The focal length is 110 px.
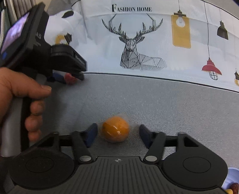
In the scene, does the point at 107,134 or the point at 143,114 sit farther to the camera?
the point at 143,114

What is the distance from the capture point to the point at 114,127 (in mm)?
150

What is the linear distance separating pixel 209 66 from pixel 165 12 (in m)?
0.21

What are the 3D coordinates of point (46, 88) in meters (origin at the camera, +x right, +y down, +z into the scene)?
(-0.091, -0.015, 0.120)

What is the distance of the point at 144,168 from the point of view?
47 millimetres

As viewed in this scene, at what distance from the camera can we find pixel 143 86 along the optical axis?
237mm

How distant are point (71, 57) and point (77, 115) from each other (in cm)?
10.8

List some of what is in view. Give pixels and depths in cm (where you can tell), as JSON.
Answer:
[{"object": "red fruit", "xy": [70, 78], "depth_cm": 24.9}, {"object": "grey fabric", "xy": [164, 107], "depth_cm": 19.7}, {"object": "orange fruit", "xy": [115, 129], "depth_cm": 14.9}, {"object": "light blue bowl", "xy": [232, 176]}]

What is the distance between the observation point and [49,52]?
0.408 ft

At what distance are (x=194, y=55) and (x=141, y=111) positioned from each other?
0.803 ft

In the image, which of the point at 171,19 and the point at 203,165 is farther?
the point at 171,19

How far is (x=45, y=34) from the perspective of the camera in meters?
0.21

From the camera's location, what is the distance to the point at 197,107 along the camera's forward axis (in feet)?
0.61

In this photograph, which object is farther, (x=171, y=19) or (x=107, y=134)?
(x=171, y=19)

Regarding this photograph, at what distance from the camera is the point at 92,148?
162mm

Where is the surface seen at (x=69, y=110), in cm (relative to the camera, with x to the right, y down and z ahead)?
(-10.0, 2.1, 21.2)

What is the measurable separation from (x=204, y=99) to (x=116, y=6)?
14.31 inches

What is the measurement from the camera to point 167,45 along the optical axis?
0.27m
